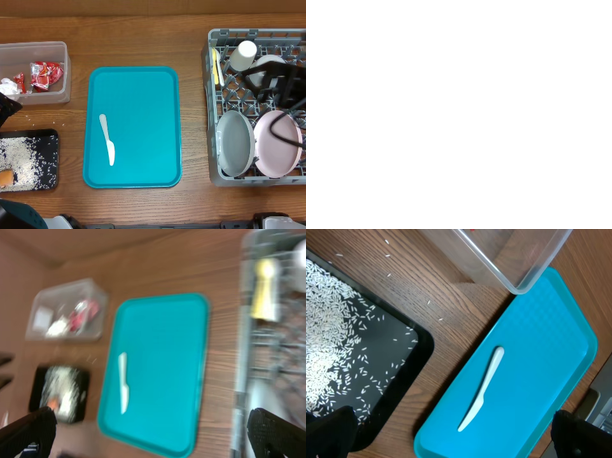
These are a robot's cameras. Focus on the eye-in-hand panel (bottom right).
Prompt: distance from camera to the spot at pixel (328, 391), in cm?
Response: Maybe 26.5 centimeters.

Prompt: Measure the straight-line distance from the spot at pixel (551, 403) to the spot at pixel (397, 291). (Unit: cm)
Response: Straight line: 43.6 centimeters.

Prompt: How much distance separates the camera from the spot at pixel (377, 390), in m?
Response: Depth: 0.295 meters.

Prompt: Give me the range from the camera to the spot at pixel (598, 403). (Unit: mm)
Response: That's 529 millimeters.

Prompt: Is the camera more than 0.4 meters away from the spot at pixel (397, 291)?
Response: nope

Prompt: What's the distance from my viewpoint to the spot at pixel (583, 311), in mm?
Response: Roughly 470 millimeters from the viewpoint.

